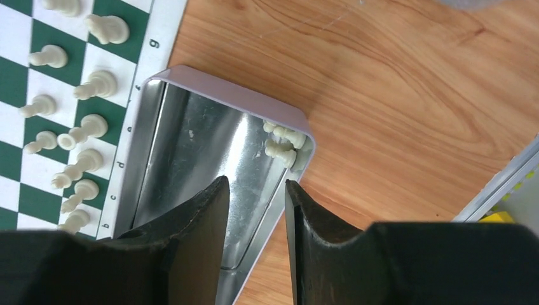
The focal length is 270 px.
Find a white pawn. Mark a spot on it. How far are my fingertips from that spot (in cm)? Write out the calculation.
Where the fingertips would meet: at (255, 184), depth ≈ 14.9 cm
White pawn: at (94, 126), depth ≈ 21.3 cm
Forward = object depth - fingertip depth = 21.3 - 14.9 = 6.4 cm
Right of the fingertips ≈ -13.0 cm
Down from the fingertips ≈ -3.7 cm
Total distance = √(forward² + right² + down²) = √(6.4² + (-13.0)² + (-3.7)²) = 15.0 cm
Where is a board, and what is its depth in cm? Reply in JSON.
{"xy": [34, 27], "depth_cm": 19.1}
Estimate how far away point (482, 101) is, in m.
0.21
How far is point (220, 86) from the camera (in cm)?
19.3
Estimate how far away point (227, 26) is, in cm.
19.1
